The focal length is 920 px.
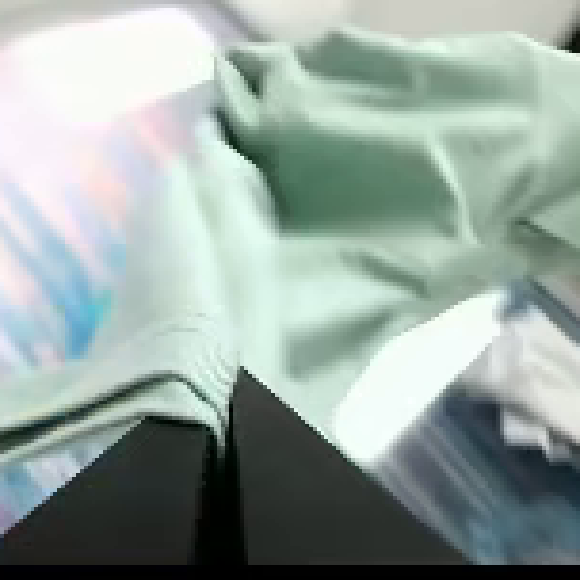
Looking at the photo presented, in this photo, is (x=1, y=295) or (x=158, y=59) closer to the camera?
(x=1, y=295)

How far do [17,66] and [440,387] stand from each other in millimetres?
637

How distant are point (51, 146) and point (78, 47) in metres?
0.22

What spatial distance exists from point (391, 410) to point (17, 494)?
15.58 inches

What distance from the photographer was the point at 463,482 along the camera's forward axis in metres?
0.96

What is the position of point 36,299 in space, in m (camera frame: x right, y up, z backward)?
(-0.245, -0.010, -0.873)

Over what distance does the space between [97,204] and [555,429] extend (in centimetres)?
55.6

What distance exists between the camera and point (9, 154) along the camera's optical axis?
39.33 inches

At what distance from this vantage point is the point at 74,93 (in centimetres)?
111.5

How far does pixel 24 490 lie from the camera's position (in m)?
0.74

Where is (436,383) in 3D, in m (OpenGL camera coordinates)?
(0.159, -0.101, -1.016)

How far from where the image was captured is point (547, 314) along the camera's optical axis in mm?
1166

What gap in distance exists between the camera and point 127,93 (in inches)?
45.42

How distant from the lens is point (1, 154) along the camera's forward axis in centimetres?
99.4

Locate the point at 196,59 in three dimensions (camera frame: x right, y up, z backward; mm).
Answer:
(-130, 322, -1263)

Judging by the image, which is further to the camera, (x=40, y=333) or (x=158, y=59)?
(x=158, y=59)

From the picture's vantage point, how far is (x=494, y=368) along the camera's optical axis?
41.43 inches

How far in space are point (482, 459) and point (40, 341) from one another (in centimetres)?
46.5

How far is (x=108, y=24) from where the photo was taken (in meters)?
1.25

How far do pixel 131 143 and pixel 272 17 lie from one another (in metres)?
0.42

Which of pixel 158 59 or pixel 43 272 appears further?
pixel 158 59
